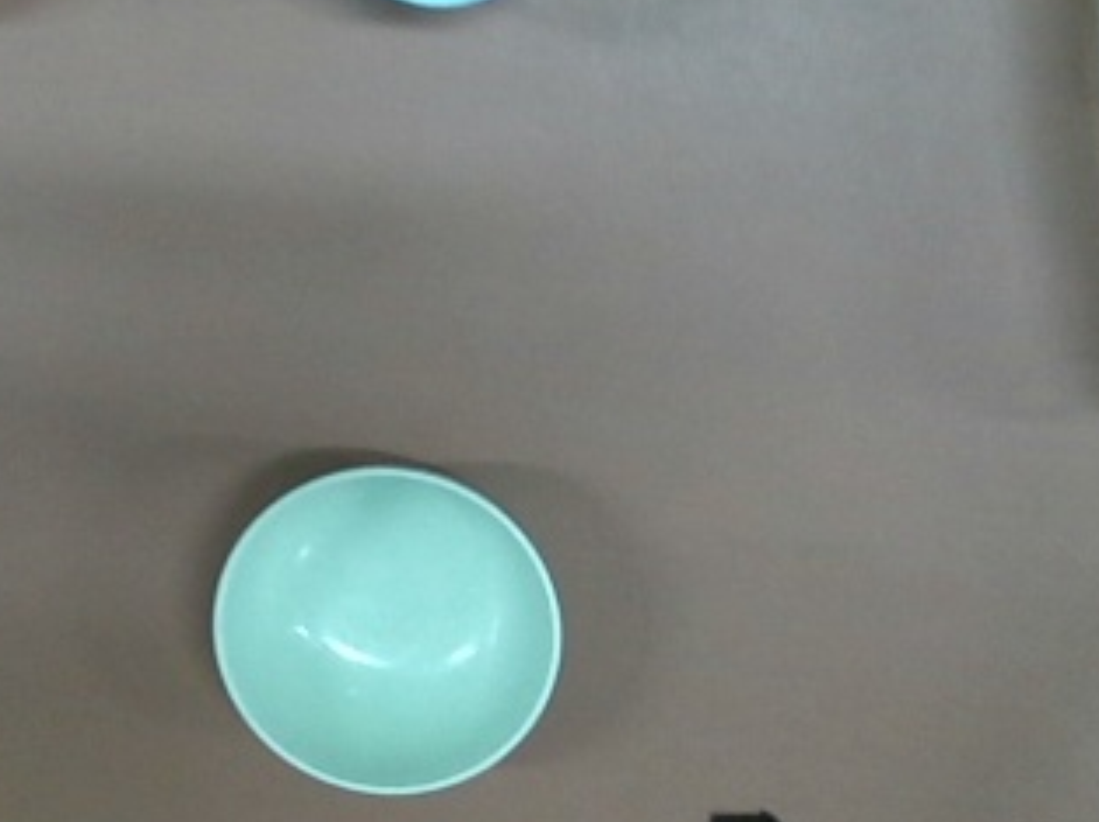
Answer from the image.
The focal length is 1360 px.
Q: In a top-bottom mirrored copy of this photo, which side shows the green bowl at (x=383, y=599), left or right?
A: Left.
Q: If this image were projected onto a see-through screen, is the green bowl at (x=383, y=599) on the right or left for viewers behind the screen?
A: Right.
